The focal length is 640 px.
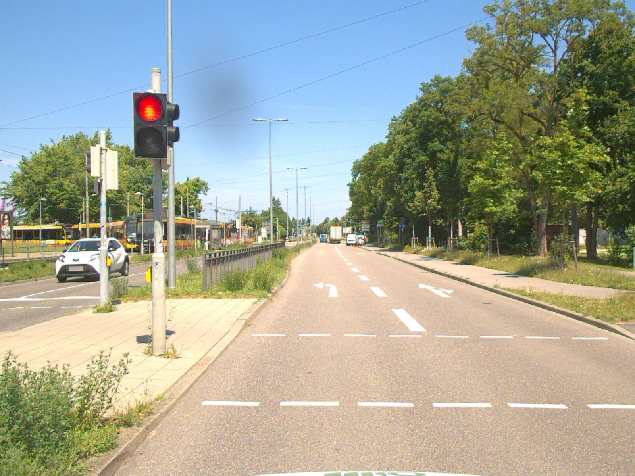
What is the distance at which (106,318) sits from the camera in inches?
453

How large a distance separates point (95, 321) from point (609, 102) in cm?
3367

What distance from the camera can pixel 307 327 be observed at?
1063 cm

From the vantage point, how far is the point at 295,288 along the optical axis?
18666 mm

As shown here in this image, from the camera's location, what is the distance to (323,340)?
30.4 feet

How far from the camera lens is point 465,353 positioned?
8.29 metres

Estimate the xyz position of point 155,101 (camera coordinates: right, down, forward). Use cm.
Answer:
(-189, -153, 756)

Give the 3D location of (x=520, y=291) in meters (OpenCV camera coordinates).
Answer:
(5.24, 1.32, 16.37)

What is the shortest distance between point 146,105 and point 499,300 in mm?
10446

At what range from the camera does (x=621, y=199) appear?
3084 cm

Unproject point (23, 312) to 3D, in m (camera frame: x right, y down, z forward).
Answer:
(-6.22, 1.50, 13.79)

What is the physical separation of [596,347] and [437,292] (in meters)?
8.69

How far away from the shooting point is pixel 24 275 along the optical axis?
78.5 ft

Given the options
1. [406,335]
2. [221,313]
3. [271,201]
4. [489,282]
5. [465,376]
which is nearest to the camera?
[465,376]

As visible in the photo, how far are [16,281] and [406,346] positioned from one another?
18485mm

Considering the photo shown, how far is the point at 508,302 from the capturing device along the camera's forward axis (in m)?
14.8

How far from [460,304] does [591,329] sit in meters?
4.07

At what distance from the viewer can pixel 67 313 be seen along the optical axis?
43.5ft

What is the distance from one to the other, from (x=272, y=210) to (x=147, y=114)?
3427 centimetres

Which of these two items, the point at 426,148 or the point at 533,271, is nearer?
the point at 533,271

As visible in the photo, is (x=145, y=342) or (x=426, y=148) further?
(x=426, y=148)

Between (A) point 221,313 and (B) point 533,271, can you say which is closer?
(A) point 221,313

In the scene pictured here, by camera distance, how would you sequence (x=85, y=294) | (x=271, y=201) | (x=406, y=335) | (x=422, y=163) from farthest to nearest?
(x=422, y=163)
(x=271, y=201)
(x=85, y=294)
(x=406, y=335)
